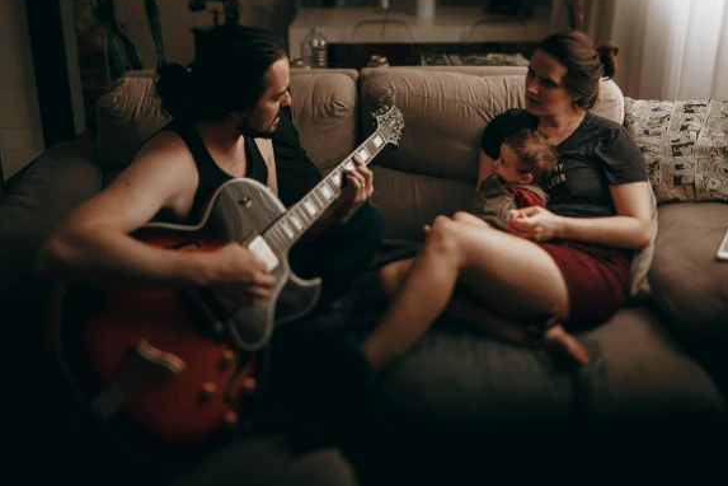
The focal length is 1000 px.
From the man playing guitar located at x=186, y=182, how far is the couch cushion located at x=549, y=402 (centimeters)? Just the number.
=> 89.3
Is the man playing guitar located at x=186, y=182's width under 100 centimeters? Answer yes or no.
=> Yes
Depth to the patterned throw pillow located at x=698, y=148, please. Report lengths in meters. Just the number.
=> 2.731
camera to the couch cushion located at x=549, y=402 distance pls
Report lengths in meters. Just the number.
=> 2.121
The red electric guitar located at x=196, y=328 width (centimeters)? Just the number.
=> 37.3
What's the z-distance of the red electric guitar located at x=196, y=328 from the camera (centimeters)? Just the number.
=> 194.3
